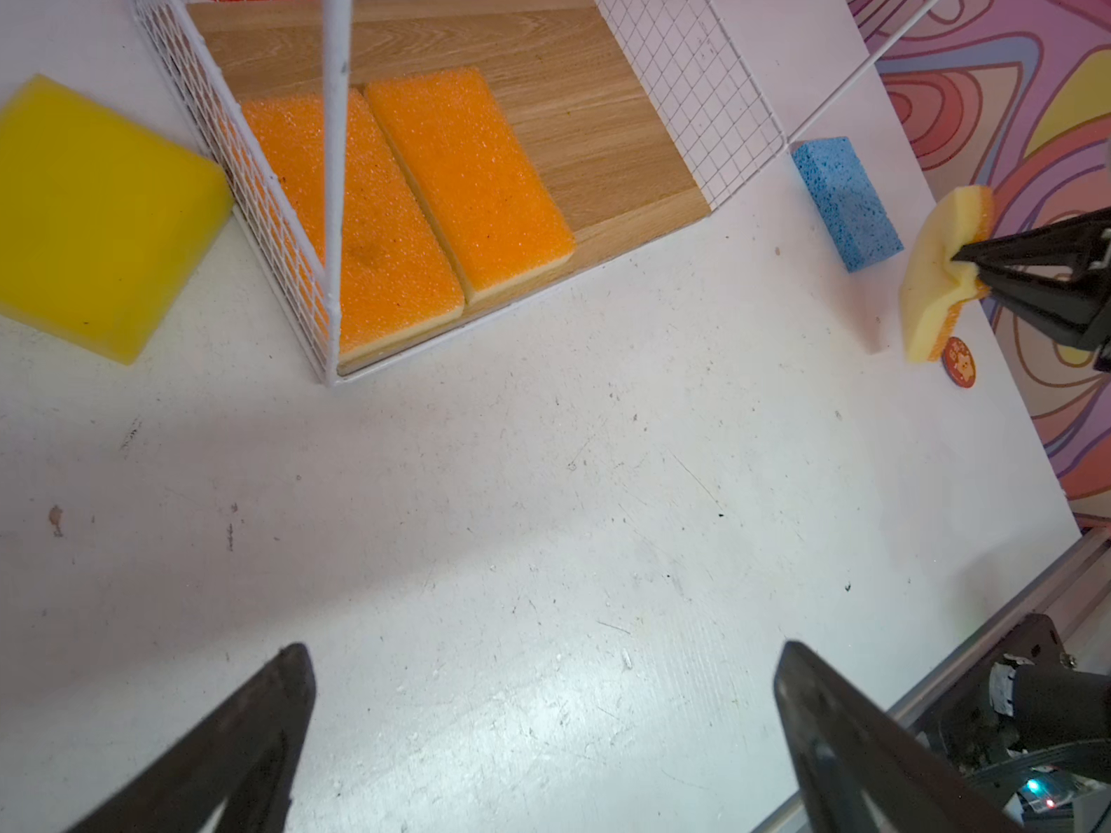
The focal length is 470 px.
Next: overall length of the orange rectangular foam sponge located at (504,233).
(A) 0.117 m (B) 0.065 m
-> (A) 0.117 m
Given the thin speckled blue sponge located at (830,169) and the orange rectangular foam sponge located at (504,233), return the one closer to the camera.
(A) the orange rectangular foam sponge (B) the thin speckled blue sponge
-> (A) the orange rectangular foam sponge
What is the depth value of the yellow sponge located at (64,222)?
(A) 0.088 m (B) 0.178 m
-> (B) 0.178 m
